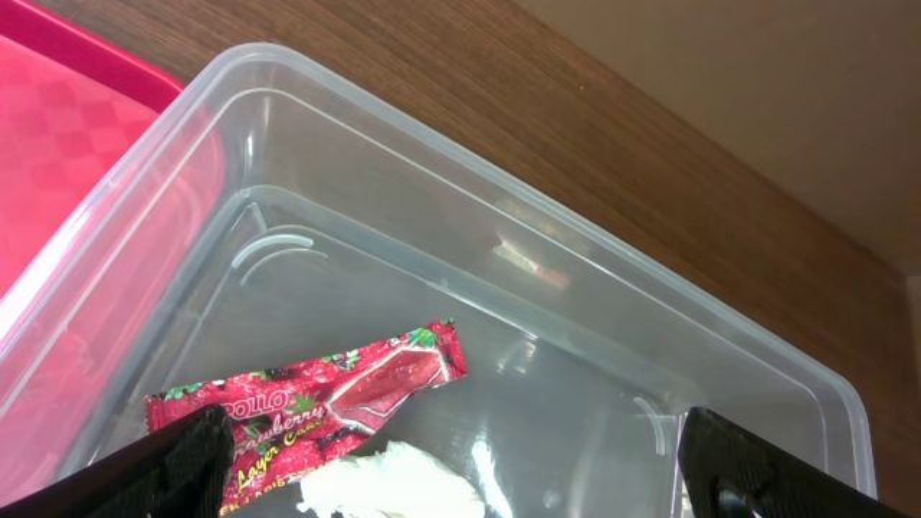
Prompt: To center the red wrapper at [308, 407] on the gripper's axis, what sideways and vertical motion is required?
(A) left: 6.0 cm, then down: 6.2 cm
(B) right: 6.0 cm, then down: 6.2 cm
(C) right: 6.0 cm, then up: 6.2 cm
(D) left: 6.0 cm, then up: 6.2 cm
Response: (A) left: 6.0 cm, then down: 6.2 cm

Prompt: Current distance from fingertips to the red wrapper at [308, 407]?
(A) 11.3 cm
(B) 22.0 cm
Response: (A) 11.3 cm

